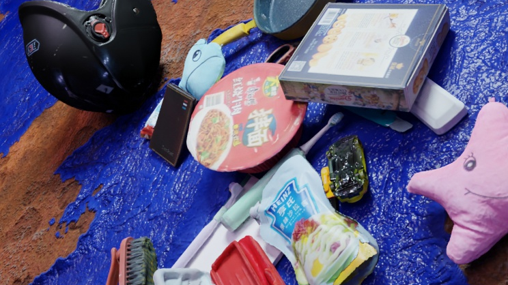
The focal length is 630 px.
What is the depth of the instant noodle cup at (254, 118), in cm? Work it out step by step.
Edges: (190, 118), (304, 117)
Real span parallel to the image plane ≈ 16.8 cm
Span in the image = sqrt((304 - 190)^2 + (118 - 117)^2) = 114 px
Depth = focal length * real span / span in the image = 630 * 16.8 / 114 = 92.8 cm
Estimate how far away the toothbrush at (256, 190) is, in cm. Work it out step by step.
Edges: (225, 226), (339, 112)
Real span parallel to the image plane ≈ 22.1 cm
Span in the image = sqrt((339 - 225)^2 + (226 - 112)^2) = 161 px
Depth = focal length * real span / span in the image = 630 * 22.1 / 161 = 86.5 cm
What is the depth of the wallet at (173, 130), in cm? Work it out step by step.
Edges: (184, 90), (163, 158)
Real span parallel to the image plane ≈ 12.0 cm
Span in the image = sqrt((184 - 163)^2 + (158 - 90)^2) = 71 px
Depth = focal length * real span / span in the image = 630 * 12.0 / 71 = 106.5 cm
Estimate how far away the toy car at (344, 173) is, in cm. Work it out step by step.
Edges: (343, 137), (352, 203)
Real span parallel to the image plane ≈ 8.6 cm
Span in the image = sqrt((352 - 343)^2 + (203 - 137)^2) = 67 px
Depth = focal length * real span / span in the image = 630 * 8.6 / 67 = 80.9 cm
